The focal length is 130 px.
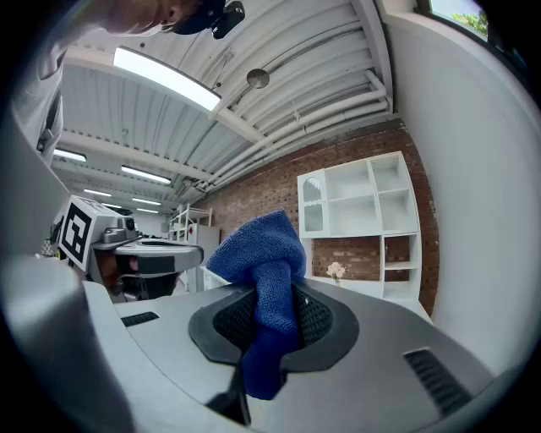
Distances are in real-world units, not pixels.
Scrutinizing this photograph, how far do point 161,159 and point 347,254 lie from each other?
3786 mm

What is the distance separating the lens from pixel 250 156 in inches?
77.44

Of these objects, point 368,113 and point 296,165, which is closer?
point 368,113

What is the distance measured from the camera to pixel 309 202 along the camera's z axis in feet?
3.84

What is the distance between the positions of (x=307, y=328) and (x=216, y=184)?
3.17m

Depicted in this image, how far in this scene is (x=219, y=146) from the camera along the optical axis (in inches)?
84.09

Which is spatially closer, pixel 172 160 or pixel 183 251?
pixel 183 251

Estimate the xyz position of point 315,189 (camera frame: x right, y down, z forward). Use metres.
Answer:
(0.371, -0.232, 1.152)

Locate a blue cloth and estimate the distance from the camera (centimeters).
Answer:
[264,253], 8.6 centimeters

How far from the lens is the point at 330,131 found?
4.285 feet

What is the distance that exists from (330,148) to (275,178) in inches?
35.78

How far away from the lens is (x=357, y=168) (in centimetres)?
103.1

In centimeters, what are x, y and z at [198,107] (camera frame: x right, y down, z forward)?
(-88.7, -122.3, 107.3)

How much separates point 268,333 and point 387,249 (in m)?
1.31

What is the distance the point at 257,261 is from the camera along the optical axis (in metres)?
0.09

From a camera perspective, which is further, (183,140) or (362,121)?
(183,140)

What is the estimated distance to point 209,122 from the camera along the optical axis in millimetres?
1484

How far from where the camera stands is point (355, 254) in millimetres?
1112
